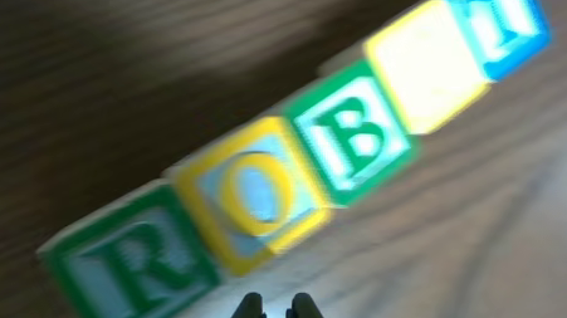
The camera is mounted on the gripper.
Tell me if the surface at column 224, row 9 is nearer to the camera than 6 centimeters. No
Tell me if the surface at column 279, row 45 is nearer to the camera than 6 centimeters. No
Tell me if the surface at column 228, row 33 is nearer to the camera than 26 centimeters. Yes
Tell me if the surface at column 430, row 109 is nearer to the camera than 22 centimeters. Yes
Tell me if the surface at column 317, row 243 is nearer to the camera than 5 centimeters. No
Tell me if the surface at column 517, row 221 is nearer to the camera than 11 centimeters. No
